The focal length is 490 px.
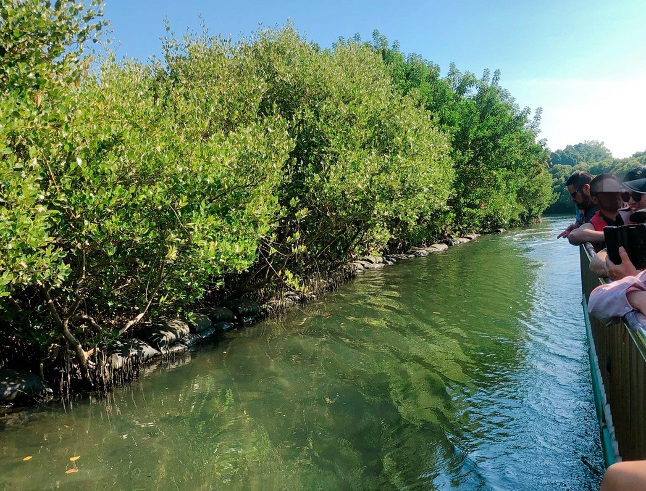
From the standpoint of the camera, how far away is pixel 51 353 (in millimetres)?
9154

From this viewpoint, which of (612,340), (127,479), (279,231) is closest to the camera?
(612,340)

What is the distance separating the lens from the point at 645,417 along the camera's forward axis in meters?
2.63

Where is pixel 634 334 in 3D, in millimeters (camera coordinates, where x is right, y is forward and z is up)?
(1729, 2693, -489)

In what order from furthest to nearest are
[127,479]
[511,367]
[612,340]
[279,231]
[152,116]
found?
[279,231]
[152,116]
[511,367]
[127,479]
[612,340]

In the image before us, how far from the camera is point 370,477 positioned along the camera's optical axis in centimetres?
562

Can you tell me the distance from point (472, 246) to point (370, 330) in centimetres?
2032

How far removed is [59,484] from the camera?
6.09 meters

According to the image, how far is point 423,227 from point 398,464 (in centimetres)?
2036

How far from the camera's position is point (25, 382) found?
28.6 feet

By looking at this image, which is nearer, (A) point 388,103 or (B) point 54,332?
(B) point 54,332

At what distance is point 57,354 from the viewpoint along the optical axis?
29.6 ft

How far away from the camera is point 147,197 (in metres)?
8.20

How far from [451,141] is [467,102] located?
6749 millimetres

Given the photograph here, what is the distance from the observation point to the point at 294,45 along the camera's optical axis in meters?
21.0

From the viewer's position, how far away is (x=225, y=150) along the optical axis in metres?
9.97

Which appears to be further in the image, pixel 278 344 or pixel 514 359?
pixel 278 344

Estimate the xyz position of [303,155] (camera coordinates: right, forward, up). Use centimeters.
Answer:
(-64, 1658, 304)

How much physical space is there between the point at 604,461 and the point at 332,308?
9.91 m

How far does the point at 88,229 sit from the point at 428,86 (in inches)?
1284

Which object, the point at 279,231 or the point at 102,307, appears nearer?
the point at 102,307

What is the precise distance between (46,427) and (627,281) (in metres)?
8.06

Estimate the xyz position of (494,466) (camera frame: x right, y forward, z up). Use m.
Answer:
(1.90, 5.50, -2.43)
